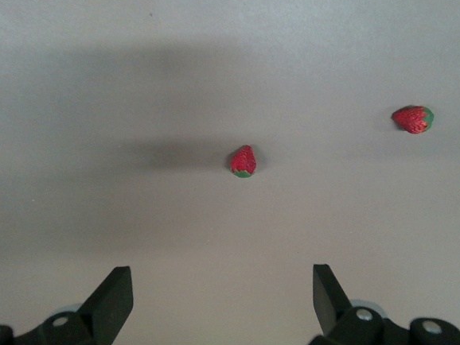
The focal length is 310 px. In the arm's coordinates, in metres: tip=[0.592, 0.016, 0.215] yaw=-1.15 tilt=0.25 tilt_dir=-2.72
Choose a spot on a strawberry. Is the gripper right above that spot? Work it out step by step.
Strawberry: pixel (243, 160)
Spot straight below the gripper: (231, 143)
Gap right in the picture ≈ 0.014 m
Gap up in the picture ≈ -0.015 m
Picture right, in the arm's axes = (cos(yaw), sin(yaw)) = (cos(-1.15), sin(-1.15)) = (0.408, -0.913)
Picture up, in the arm's axes = (-sin(yaw), cos(yaw)) = (0.913, 0.408)
Move = gap right · picture right + gap up · picture up = 0.014 · (0.408, -0.913) + (-0.015) · (0.913, 0.408) = (-0.008, -0.019) m
Goal = tip + move = (0.592, 0.016) + (-0.008, -0.019) = (0.584, -0.003) m
Length of the move = √((-0.008)² + (-0.019)²) = 0.021 m
Lined up (within 0.02 m)? 0.021 ≥ 0.02, so no
